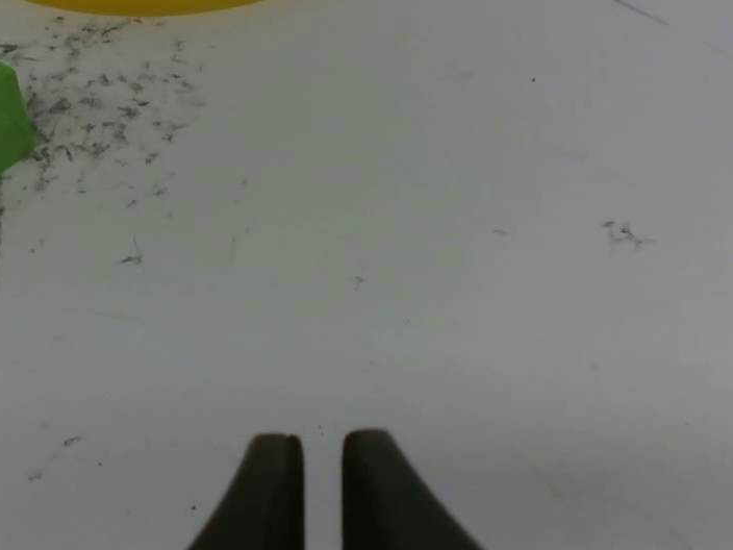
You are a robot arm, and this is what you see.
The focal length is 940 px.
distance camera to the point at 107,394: 26.7 cm
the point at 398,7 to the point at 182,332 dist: 21.1 cm
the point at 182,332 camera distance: 28.5 cm
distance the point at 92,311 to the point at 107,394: 3.4 cm
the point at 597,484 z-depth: 25.7 cm
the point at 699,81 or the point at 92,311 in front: The point at 92,311
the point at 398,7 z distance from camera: 42.7 cm
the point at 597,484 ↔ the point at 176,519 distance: 11.0 cm
